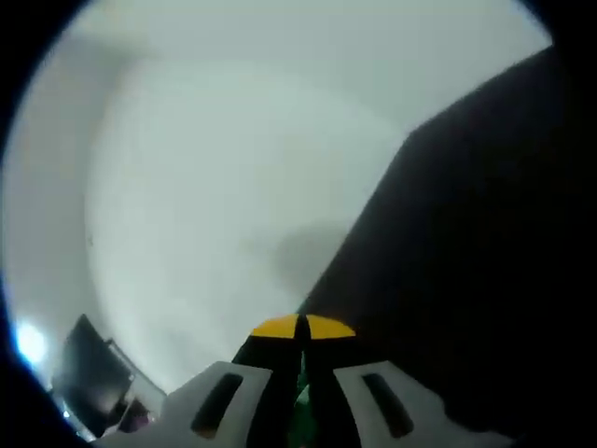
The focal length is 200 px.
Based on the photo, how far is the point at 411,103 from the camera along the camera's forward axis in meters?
0.286

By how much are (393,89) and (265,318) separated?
0.778m

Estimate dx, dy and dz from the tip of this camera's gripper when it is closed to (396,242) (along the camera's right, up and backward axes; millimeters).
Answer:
(107, 36, -92)

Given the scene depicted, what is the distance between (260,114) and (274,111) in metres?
0.043

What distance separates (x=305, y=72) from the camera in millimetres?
379

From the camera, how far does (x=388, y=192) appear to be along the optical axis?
36.6 cm

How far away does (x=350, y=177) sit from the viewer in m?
0.514

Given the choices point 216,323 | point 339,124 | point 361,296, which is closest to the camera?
point 361,296

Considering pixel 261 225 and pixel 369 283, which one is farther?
pixel 261 225

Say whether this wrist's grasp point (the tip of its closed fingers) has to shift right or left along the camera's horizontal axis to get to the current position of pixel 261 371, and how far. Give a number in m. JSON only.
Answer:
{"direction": "left", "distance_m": 0.025}

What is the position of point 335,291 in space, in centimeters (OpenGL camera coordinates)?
(6.6, -12.1, -34.9)

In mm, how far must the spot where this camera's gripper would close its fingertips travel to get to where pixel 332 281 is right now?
299

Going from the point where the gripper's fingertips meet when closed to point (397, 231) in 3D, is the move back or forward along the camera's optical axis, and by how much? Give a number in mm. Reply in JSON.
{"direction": "forward", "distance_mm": 107}

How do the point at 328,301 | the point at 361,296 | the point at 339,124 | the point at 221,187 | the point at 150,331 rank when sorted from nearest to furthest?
the point at 361,296, the point at 328,301, the point at 339,124, the point at 221,187, the point at 150,331

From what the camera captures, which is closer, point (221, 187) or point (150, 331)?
point (221, 187)

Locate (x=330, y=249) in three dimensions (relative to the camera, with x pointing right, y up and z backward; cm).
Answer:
(8.9, -6.7, -56.6)

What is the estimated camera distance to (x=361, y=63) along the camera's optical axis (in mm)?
256

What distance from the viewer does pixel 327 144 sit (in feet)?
1.652

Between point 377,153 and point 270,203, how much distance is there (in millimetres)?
336

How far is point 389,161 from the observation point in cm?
48.4

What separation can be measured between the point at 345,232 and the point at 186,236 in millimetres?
554

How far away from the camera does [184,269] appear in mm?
672

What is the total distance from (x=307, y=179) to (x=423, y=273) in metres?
0.440

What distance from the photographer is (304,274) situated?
1.959ft

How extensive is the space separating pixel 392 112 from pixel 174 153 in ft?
2.303

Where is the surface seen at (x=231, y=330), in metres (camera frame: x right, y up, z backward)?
(-0.284, -0.436, -0.705)

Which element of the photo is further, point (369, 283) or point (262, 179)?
point (262, 179)
